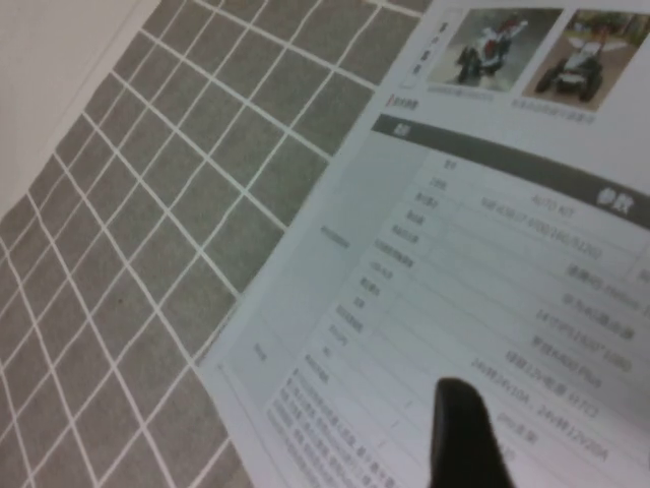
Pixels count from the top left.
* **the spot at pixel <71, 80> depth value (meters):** 0.547
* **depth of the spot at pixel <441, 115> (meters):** 0.253
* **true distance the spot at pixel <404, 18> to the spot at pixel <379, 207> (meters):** 0.117
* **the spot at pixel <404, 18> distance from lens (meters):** 0.314
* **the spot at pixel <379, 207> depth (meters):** 0.256
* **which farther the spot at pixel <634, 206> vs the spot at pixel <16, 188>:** spot at pixel <16, 188>
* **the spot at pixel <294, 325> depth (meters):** 0.264
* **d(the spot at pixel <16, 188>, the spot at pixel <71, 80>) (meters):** 0.106
